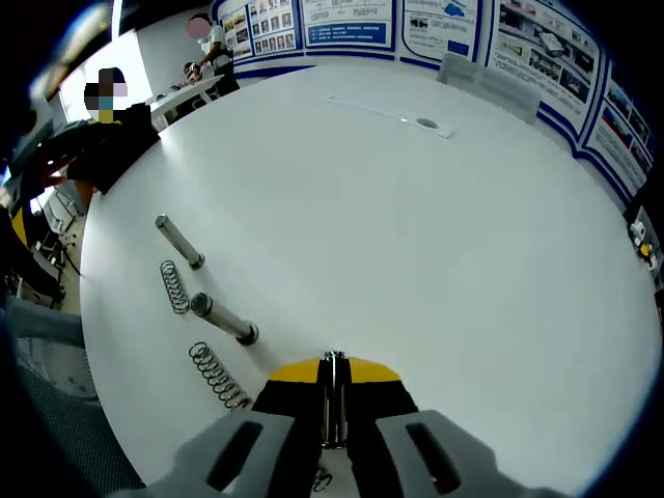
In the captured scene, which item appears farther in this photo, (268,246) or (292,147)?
(292,147)

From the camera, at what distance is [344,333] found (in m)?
0.133

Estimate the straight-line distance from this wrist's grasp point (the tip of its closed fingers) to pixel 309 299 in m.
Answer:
0.045

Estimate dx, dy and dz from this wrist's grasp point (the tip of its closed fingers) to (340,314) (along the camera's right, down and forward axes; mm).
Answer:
(-1, -24, 15)

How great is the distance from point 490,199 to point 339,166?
0.178 metres

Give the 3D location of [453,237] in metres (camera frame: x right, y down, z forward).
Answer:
(0.103, -0.017, 0.171)

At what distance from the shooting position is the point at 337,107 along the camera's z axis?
1.124 feet

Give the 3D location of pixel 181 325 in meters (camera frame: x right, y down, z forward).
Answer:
(-0.122, 0.054, 0.135)

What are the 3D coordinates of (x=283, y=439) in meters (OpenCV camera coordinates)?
(-0.015, 0.051, 0.044)

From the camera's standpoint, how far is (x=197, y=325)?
13.6cm

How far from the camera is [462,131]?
11.81 inches

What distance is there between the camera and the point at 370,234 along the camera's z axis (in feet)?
0.571

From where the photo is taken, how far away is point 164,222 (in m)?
0.118

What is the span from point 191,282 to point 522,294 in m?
0.285

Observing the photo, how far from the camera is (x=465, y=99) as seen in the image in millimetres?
469

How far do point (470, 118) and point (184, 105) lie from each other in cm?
248.7

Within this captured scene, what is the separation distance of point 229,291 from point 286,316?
5.1 cm

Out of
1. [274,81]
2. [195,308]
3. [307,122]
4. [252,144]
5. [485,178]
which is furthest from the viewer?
[274,81]

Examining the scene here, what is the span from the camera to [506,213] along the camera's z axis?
0.187 m

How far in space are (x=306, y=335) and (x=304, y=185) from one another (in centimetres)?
14.7

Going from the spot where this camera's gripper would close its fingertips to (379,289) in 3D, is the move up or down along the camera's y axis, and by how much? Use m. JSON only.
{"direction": "up", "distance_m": 0.039}

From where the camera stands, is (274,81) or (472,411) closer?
(472,411)

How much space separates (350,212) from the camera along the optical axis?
0.189m

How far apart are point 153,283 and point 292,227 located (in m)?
0.151

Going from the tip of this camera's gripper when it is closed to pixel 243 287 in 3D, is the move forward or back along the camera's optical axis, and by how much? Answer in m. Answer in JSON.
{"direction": "forward", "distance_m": 0.027}

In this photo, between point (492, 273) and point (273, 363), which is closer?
point (273, 363)

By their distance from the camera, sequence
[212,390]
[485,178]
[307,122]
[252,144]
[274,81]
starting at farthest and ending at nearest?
1. [274,81]
2. [307,122]
3. [252,144]
4. [485,178]
5. [212,390]
